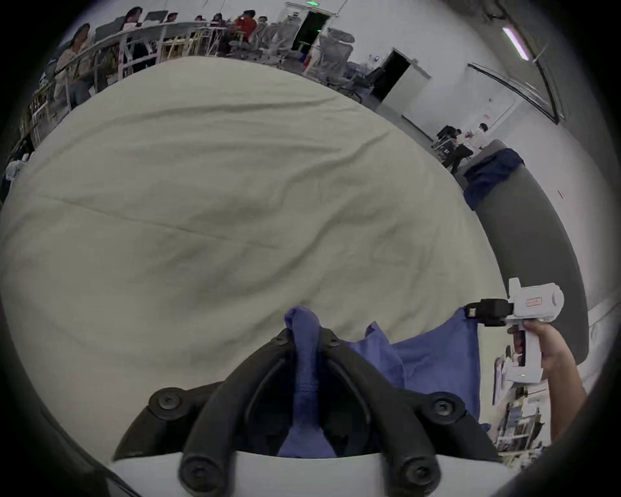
distance camera the point at [464, 293]
Give it in centimetres. Just the number. 33.5
How far does the point at [201, 164] lie from the point of view of this shot? Give it in centimetres. Just the number. 20.2
Could you estimate how far the point at [165, 143] is from the camera? Give it in centimetres. Just the number. 19.0
Depth to the point at [267, 160], please. Give it in centimetres. Just the number. 25.2
is the camera less than 100 centimetres away from the point at [381, 134]
True or false? True.
distance from camera to the point at [349, 259]? Give it in centimetres. Just the number. 23.0
Please report the distance between the lens and the point at [195, 188]. Give it in centimetres. Just the number. 18.3
